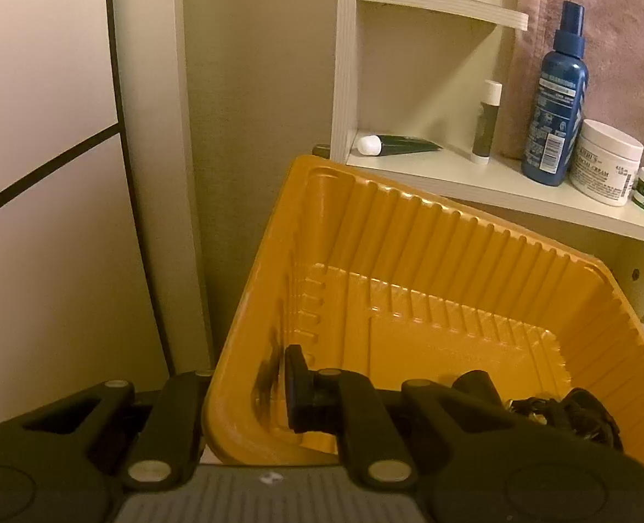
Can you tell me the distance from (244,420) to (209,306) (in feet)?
1.47

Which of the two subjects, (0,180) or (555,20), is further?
(555,20)

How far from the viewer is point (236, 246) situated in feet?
1.51

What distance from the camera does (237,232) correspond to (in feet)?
1.47

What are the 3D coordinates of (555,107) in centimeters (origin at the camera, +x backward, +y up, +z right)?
(-26.4, 11.6, 18.5)

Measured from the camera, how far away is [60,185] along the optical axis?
0.898ft

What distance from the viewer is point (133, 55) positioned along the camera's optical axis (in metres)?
0.31

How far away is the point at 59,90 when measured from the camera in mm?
247

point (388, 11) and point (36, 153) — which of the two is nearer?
point (36, 153)

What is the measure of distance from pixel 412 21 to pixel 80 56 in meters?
0.28

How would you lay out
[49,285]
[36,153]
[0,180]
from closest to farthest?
[0,180] < [36,153] < [49,285]

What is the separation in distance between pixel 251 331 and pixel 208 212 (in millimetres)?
346

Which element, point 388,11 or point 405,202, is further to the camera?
point 388,11

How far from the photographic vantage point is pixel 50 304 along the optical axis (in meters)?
0.28

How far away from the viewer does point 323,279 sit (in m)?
0.26

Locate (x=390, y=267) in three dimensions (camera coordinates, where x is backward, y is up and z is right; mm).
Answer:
(-280, -4, 48)

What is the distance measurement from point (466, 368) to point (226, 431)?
19.5cm

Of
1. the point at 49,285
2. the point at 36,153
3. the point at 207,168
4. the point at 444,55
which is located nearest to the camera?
the point at 36,153

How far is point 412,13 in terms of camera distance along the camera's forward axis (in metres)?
0.29

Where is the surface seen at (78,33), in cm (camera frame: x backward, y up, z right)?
(-24.8, 18.6, -19.0)

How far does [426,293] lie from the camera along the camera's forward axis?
0.29 m

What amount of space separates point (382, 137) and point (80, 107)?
0.25 metres

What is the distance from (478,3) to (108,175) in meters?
0.34
